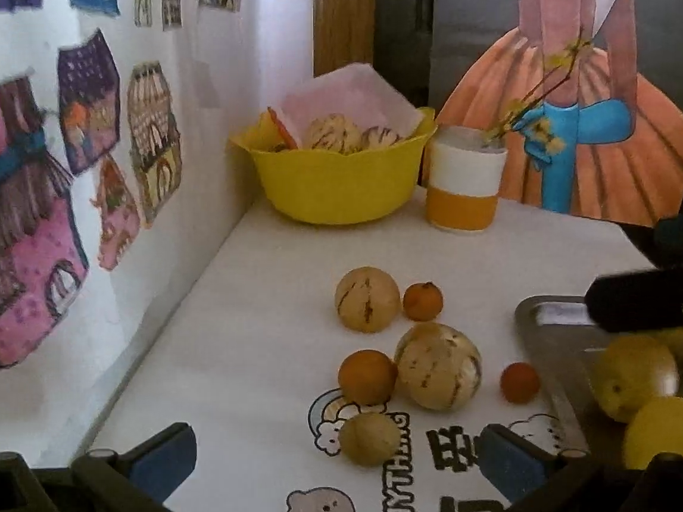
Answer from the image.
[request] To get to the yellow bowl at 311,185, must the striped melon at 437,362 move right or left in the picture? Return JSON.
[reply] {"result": "left"}
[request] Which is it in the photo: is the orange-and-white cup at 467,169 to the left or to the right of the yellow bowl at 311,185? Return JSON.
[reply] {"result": "right"}
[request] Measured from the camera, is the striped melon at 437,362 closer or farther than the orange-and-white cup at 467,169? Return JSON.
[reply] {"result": "closer"}
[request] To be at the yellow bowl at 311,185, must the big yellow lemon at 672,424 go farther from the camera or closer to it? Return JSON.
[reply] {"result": "farther"}
